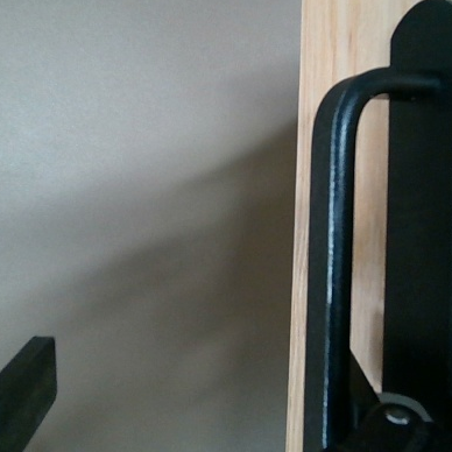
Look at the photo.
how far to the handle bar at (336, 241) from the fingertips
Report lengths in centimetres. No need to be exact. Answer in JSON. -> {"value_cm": 8}
